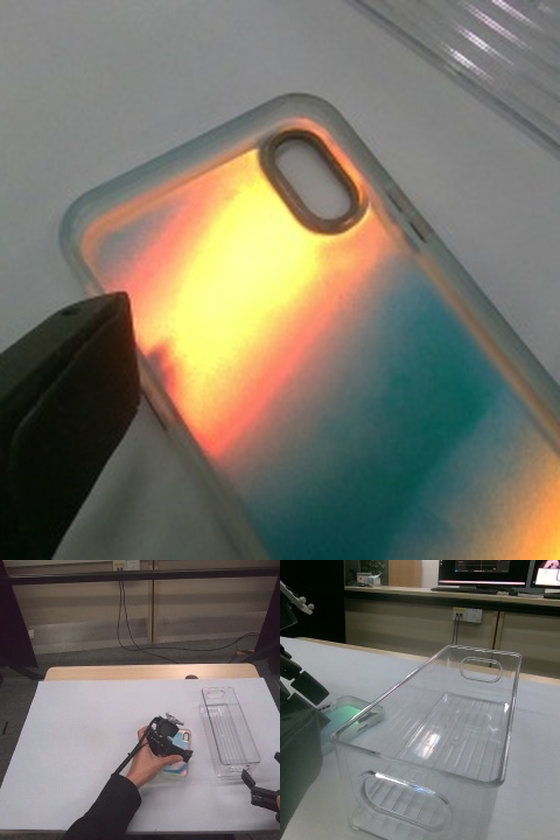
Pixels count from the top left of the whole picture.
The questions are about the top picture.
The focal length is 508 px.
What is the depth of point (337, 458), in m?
0.110
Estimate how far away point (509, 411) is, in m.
0.119
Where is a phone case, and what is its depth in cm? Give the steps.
Pixel: (335, 351)
Endpoints: (224, 511), (487, 299)
Span in pixels = √((487 - 224)² + (511 - 299)²) = 338 px
Actual span ≈ 7.9 cm
Depth = focal length · actual span / span in pixels = 508 · 7.9 / 338 = 11.9 cm
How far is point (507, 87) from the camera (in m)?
0.156
